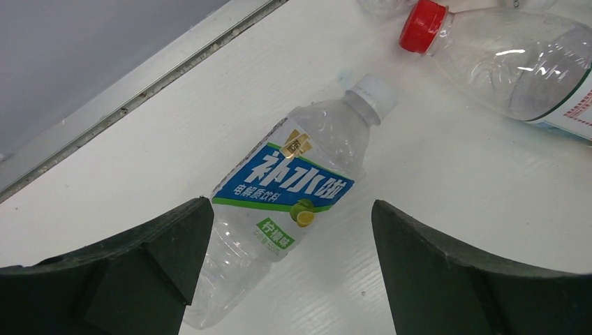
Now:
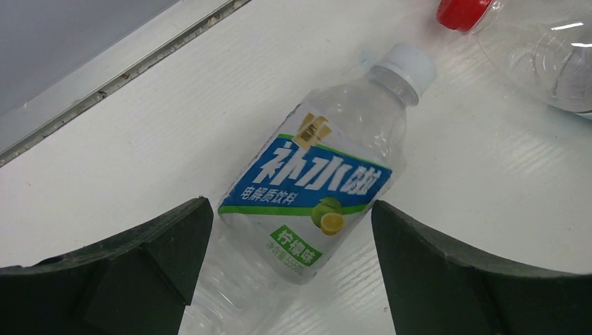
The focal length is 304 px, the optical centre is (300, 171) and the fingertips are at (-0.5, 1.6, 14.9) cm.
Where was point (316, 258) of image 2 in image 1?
[290, 243]
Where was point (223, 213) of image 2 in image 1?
[216, 203]
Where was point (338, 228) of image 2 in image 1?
[309, 222]
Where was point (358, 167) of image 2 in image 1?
[329, 178]
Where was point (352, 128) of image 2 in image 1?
[328, 145]
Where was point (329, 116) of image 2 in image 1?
[310, 133]
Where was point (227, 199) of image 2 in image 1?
[221, 192]
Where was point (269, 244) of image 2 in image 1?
[254, 231]
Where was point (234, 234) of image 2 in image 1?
[225, 222]
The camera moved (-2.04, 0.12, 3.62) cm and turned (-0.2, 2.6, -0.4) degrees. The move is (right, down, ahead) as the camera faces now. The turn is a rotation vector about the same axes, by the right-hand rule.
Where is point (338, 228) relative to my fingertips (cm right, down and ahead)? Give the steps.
Same point in image 1: (309, 222)
Lens distortion: small
Corrected for the turn = (309, 222) rotated by (0.2, -2.6, 0.4) degrees = (295, 221)
Parallax in x = 295 - 338 = -43 px
Pixels from centre = 295 - 300 = -5 px
Depth = (focal length · move right - pixels from centre · move ahead) / parallax = (304 · (-2.04) - (-5) · 3.62) / (-43) = (-620.16 - (-18.1)) / (-43) = -602.06 / (-43) = 14.0 cm
Right of the camera = (x - centre x) · depth / focal length = (338 - 300) · 14.0 / 304 = 1.8 cm
Down from the camera = (y - centre y) · depth / focal length = (228 - 171) · 14.0 / 304 = 2.6 cm
Offset = (right, down, depth) - fingertips = (1.8, 2.6, 14.0) - (-0.5, 1.6, 14.9) = (2.3, 1.0, -0.9) cm
Between the fingers? maybe
